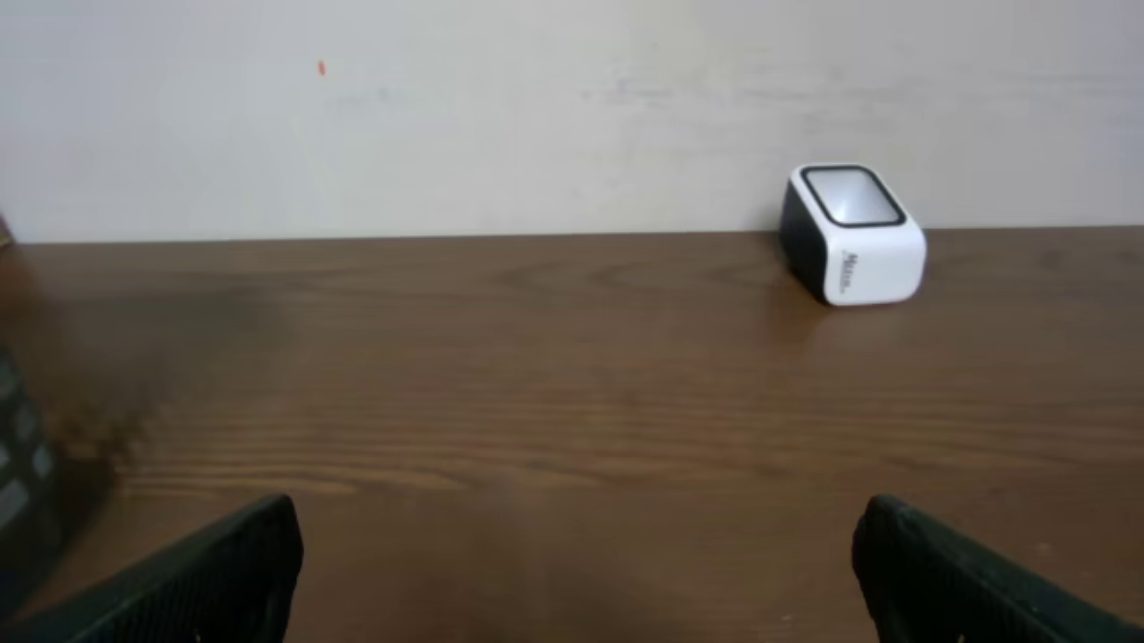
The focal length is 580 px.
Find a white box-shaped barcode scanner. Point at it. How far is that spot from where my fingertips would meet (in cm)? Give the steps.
Where the fingertips would meet: pixel (569, 528), depth ≈ 9.5 cm
White box-shaped barcode scanner: pixel (851, 238), depth ≈ 45.1 cm
Forward = object depth - fingertip depth = 45.1 - 9.5 = 35.6 cm
Right of the fingertips ≈ 21.7 cm
Down from the fingertips ≈ -10.0 cm
Total distance = √(forward² + right² + down²) = √(35.6² + 21.7² + (-10.0)²) = 42.9 cm
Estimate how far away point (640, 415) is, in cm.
37.0
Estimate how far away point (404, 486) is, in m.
0.318
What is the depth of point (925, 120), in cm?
56.9
